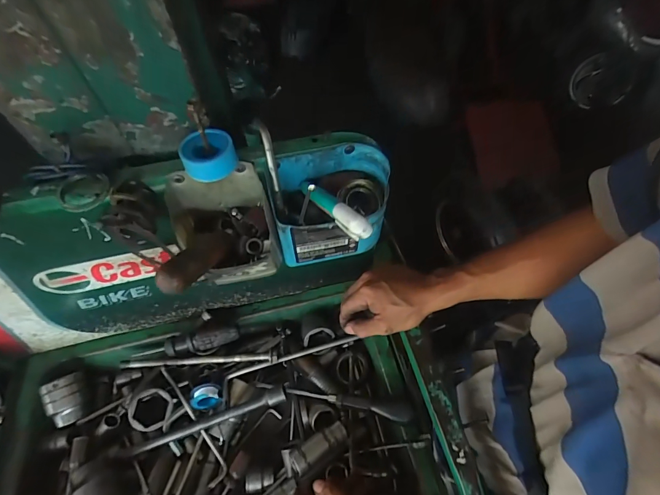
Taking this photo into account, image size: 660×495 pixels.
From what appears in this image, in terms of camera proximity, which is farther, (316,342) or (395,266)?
(316,342)

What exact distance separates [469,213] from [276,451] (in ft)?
4.45

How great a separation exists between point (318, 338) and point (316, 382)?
70 millimetres

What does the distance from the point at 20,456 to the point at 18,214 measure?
384 mm

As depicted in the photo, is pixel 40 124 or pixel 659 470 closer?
pixel 659 470

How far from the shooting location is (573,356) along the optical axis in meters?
0.31

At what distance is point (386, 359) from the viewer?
0.52 metres

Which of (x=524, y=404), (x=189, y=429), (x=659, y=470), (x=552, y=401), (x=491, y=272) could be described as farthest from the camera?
(x=189, y=429)

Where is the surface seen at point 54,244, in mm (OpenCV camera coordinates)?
(-273, -3, 349)

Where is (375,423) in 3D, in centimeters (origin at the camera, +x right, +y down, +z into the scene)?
(6.6, 25.5, 51.2)

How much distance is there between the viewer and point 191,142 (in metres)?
0.30

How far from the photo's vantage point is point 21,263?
0.37 m

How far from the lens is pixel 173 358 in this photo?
515 mm

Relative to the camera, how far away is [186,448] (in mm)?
498

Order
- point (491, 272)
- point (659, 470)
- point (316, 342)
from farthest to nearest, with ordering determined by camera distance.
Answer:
point (316, 342)
point (491, 272)
point (659, 470)

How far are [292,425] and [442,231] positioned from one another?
1167 mm

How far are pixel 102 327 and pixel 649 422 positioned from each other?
2.014 feet

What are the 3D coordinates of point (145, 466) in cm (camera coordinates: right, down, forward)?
(-25.5, 30.4, 49.0)

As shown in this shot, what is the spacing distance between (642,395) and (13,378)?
74.4 centimetres

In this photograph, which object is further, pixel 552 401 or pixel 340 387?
pixel 340 387

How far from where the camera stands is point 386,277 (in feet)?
1.51

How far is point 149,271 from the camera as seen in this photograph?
432mm

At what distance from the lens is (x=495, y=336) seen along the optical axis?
49.5 centimetres
